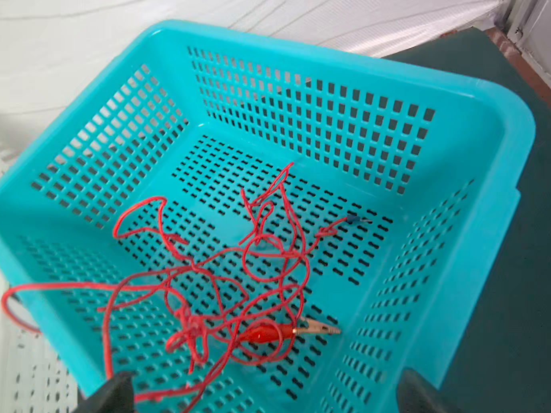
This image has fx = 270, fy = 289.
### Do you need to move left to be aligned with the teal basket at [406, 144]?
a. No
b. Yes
a

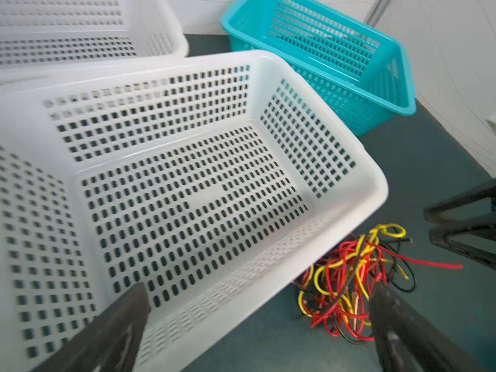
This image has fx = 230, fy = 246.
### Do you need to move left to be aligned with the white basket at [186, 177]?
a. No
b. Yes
b

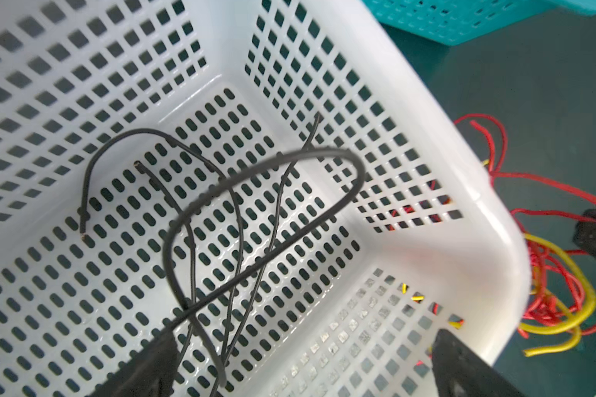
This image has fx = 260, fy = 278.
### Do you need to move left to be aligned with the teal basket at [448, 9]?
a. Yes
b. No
b

